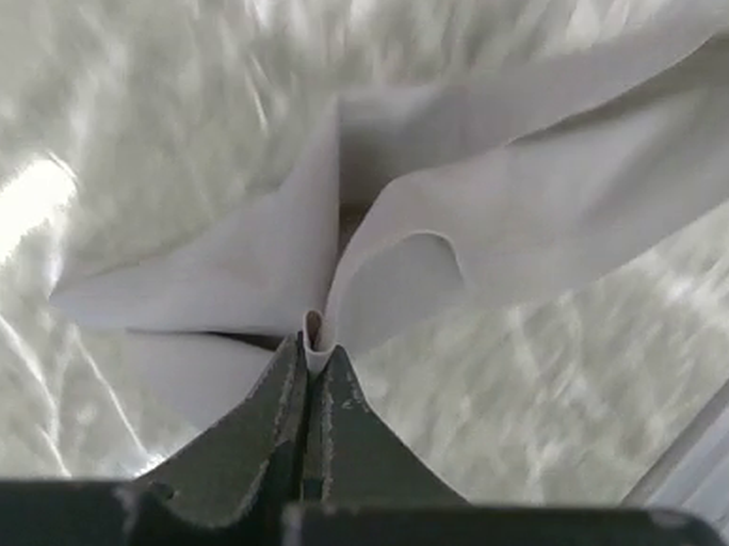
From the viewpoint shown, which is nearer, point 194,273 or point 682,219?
point 194,273

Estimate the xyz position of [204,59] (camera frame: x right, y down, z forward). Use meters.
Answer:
(-0.064, -0.086, 0.294)

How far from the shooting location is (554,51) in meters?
0.338

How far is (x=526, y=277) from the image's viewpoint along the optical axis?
339mm

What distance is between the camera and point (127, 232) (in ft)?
0.952

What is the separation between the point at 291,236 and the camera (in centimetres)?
30.3

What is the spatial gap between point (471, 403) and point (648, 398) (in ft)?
0.316

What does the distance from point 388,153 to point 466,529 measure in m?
0.292

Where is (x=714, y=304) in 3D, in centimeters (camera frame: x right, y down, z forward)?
(17.7, 1.6, 37.5)

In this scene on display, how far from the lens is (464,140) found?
327mm

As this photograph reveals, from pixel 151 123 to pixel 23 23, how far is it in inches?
2.32

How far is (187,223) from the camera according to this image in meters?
0.297

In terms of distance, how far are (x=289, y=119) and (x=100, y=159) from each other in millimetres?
77

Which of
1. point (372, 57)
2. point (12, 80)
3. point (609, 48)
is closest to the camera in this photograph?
point (12, 80)

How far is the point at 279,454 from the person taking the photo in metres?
0.088

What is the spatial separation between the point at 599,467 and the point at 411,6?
0.772 feet

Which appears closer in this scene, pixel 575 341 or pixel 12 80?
pixel 12 80

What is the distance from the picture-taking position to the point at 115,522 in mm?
34

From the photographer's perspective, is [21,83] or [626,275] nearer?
[21,83]

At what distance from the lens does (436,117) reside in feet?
1.059

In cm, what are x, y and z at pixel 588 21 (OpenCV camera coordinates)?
(10.4, -11.7, 34.2)

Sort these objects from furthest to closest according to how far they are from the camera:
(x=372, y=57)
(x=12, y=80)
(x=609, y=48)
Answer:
(x=609, y=48) → (x=372, y=57) → (x=12, y=80)

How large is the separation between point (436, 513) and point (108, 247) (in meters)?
0.276
